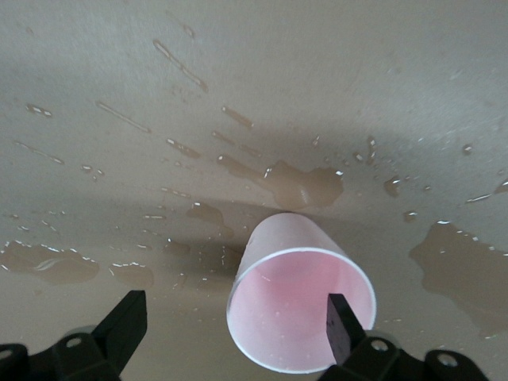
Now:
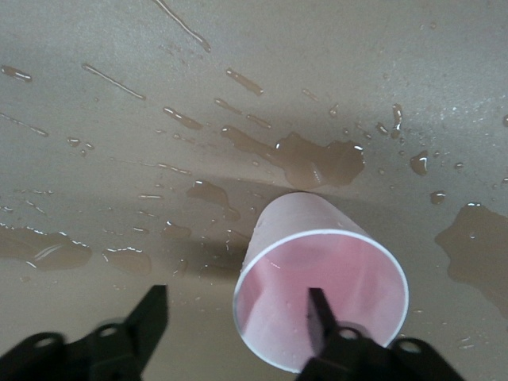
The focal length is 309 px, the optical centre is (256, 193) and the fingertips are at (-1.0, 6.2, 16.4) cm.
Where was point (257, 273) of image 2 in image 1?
[249, 285]
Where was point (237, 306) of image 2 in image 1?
[231, 315]
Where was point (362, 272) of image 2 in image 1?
[341, 284]
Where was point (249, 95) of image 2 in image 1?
[242, 129]
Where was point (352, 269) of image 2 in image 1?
[333, 281]
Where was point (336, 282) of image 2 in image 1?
[319, 294]
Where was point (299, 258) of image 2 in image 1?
[286, 272]
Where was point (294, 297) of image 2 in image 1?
[281, 306]
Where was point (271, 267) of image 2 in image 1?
[261, 279]
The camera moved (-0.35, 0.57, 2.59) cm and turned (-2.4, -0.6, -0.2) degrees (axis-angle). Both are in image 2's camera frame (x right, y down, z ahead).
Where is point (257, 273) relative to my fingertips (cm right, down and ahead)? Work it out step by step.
In image 1: (249, 285)
Lens distortion: small
Corrected for the turn = (249, 285) rotated by (2.4, 0.6, 0.2) degrees = (252, 271)
Parallax in x = 252 - 257 = -5 px, too small to triangulate
Depth ≈ 19.5 cm
Right of the camera = (x - centre x) * depth / focal length = (257 - 256) * 19.5 / 309 = 0.1 cm
Down from the camera = (y - centre y) * depth / focal length = (273 - 193) * 19.5 / 309 = 5.0 cm
From the fingertips = (right, down, depth) - fingertips = (0.1, 5.0, 19.5) - (-1.0, 6.2, 16.4) = (1.1, -1.2, 3.1) cm
Between the fingers? no
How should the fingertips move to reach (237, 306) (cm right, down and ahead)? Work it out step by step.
In image 1: (231, 315)
Lens distortion: small
Corrected for the turn = (231, 315) rotated by (2.4, 0.6, 0.2) degrees = (234, 300)
Parallax in y = 300 - 306 = -6 px, too small to triangulate
Depth ≈ 13.6 cm
Right of the camera = (x - centre x) * depth / focal length = (237 - 256) * 13.6 / 309 = -0.8 cm
Down from the camera = (y - centre y) * depth / focal length = (306 - 193) * 13.6 / 309 = 5.0 cm
From the fingertips = (right, down, depth) - fingertips = (-0.8, 5.0, 13.6) - (-1.0, 6.2, 16.4) = (0.2, -1.2, -2.8) cm
Between the fingers? maybe
